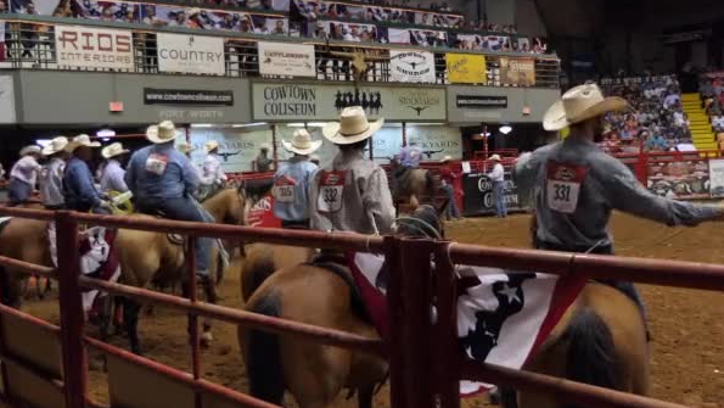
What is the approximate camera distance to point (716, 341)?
6.04 metres

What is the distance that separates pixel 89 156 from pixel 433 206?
4.79m

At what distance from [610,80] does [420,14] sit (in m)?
11.5

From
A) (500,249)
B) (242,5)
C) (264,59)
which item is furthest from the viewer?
(242,5)

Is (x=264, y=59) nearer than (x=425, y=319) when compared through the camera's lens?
No

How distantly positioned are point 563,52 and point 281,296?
128 feet

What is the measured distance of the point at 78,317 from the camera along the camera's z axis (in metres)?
3.56

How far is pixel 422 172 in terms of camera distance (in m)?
4.93

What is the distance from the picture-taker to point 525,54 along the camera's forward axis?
88.7ft

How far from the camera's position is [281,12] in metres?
25.6

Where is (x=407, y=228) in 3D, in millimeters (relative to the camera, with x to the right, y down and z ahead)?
(231, 125, 3768)

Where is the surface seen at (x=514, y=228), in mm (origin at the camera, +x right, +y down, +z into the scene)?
(3135, 502, 15144)

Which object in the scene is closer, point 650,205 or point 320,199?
point 650,205

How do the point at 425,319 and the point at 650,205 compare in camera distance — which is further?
the point at 650,205

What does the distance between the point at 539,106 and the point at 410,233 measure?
24.7m

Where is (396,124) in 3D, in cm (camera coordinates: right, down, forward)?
(114, -265, 2462)

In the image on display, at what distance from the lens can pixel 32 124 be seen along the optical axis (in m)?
17.0

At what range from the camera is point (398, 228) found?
153 inches

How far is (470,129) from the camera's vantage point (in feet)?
95.7

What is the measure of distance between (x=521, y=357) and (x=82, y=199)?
6513mm

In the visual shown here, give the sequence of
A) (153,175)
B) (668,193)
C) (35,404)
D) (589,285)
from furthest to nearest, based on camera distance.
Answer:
(668,193)
(153,175)
(35,404)
(589,285)

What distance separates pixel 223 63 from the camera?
2000 centimetres

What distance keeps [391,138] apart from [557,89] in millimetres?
7304
